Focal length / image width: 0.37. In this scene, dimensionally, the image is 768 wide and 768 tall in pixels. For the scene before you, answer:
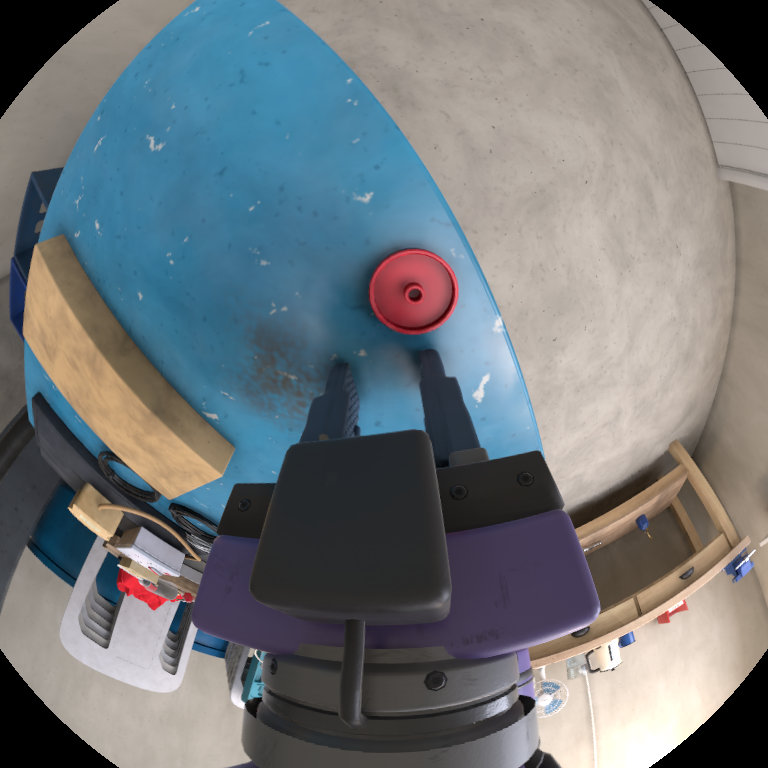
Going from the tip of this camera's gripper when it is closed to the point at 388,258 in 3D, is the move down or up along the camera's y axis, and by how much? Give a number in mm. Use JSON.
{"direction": "up", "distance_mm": 51}

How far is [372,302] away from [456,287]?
0.040 metres

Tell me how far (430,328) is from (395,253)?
0.132 feet

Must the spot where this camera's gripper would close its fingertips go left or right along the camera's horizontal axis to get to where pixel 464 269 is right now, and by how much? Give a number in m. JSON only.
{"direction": "right", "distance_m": 0.036}

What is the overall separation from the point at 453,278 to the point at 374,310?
0.040 metres

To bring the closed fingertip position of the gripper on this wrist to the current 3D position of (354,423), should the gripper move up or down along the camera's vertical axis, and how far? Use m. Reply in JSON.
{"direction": "down", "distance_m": 0.024}

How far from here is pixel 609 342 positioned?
73.0 cm

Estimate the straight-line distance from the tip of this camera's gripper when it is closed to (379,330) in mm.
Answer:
29

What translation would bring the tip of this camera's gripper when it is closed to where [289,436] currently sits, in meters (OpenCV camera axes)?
(-0.068, 0.040, 0.028)

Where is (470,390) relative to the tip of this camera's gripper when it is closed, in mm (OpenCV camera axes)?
(50, 8, 5)

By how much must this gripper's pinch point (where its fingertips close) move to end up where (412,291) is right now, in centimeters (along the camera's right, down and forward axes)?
(1.1, -4.0, -3.0)

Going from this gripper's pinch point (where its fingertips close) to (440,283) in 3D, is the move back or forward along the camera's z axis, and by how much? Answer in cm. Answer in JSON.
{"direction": "back", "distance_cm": 3.3}

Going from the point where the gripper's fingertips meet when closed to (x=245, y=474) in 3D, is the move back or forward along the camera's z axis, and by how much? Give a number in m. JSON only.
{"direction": "forward", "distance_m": 0.057}

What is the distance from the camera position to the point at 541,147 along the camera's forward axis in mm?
432

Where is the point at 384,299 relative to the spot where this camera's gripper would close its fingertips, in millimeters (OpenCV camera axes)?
(-2, -37, -28)

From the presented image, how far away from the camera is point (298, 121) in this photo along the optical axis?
81 mm

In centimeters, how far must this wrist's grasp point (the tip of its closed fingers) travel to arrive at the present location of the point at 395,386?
0.8

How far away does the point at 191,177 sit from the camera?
90 millimetres

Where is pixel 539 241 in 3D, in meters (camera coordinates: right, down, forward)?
(0.397, -0.363, 0.577)

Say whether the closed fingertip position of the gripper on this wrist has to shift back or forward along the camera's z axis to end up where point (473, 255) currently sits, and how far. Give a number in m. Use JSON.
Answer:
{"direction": "back", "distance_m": 0.038}
